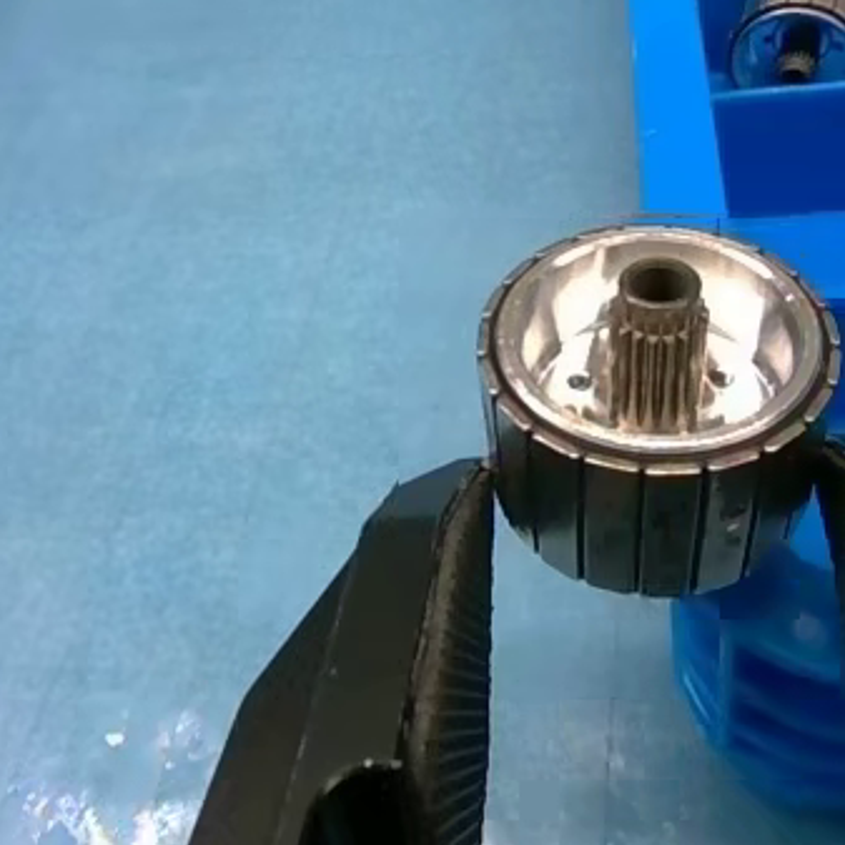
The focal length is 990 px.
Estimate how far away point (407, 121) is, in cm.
26.4
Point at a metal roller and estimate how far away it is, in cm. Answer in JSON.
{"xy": [655, 357], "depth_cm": 9.1}
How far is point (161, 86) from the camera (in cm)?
28.0
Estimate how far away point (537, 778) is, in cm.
14.6
